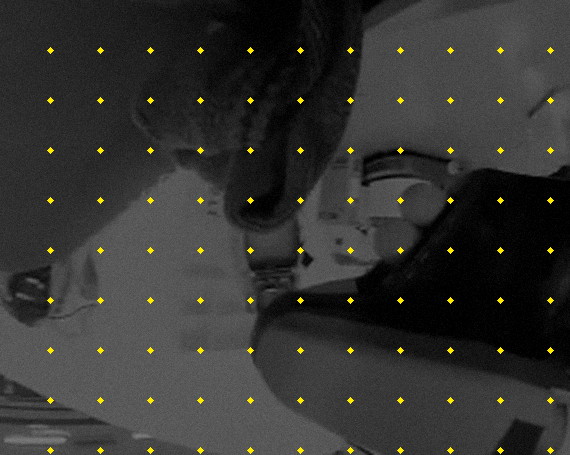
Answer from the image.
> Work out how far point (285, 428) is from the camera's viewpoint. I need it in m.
About 3.51 m.
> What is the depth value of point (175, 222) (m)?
About 2.73 m.
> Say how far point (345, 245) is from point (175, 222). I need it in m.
About 1.70 m.
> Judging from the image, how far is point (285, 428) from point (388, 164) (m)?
About 3.14 m.
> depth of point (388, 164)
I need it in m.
About 2.65 m.
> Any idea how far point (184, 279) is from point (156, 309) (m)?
About 0.35 m.
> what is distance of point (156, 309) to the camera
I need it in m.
About 2.67 m.
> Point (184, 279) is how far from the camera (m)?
About 2.75 m.
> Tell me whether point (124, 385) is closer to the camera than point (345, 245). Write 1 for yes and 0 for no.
1
